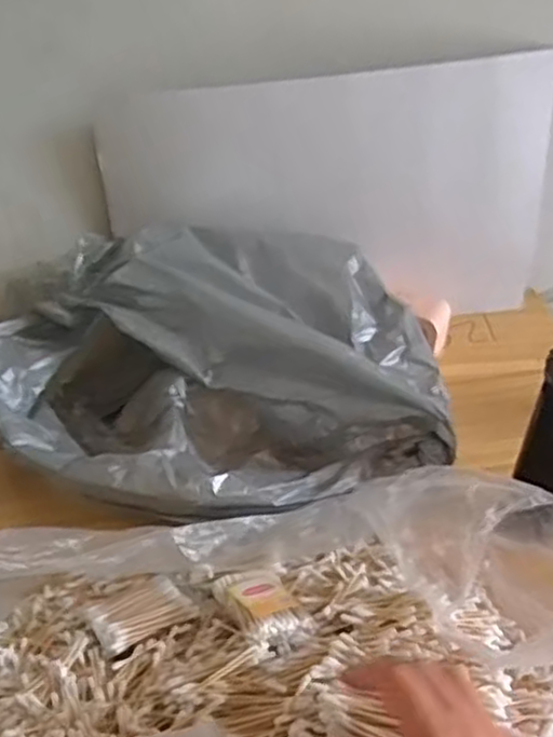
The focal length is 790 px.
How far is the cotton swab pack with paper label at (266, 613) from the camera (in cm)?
60.2
